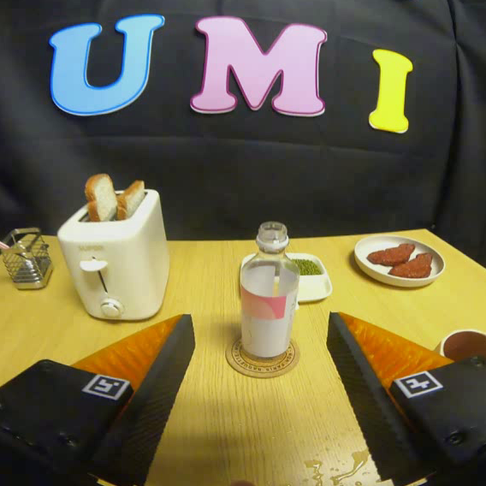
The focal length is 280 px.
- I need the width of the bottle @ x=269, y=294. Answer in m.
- Approximately 0.053 m.
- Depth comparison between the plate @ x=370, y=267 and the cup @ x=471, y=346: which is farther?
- The plate.
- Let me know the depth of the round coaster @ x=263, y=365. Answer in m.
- Approximately 0.281 m.
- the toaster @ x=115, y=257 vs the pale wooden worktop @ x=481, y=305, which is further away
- The pale wooden worktop.
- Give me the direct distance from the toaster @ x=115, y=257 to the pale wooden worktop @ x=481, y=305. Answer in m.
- Approximately 0.587 m.
